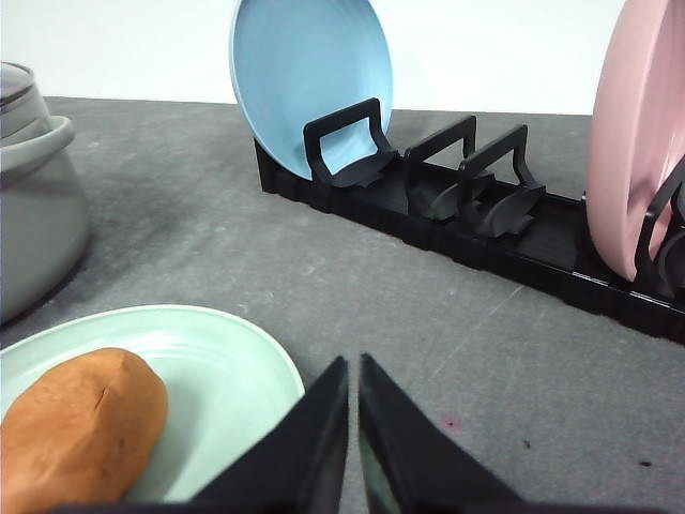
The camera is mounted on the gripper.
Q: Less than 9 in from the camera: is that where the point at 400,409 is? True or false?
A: true
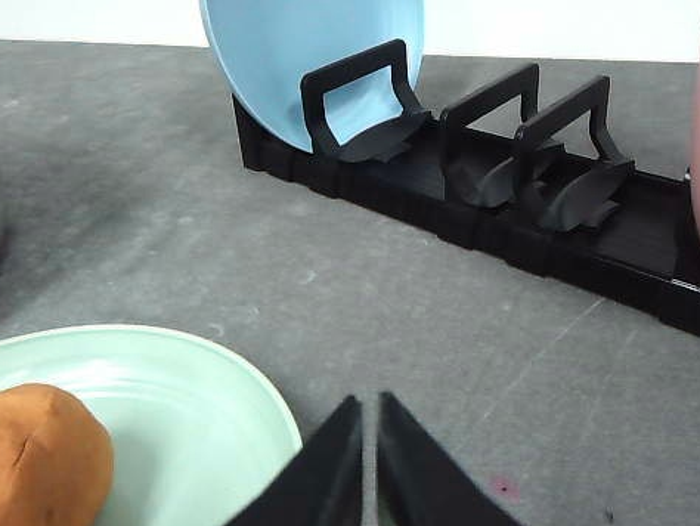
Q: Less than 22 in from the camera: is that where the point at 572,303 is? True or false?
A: true
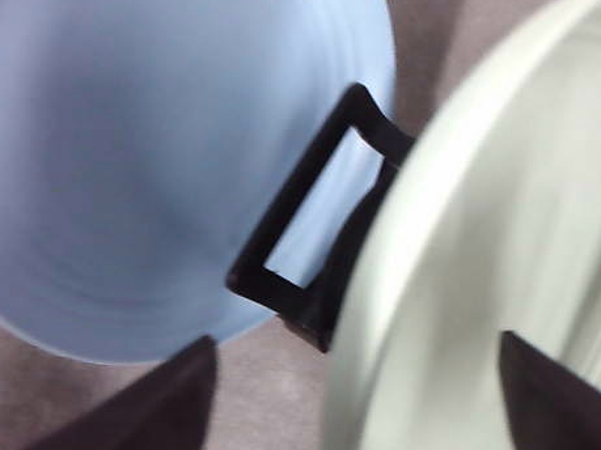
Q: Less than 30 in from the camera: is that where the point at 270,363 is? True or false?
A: true
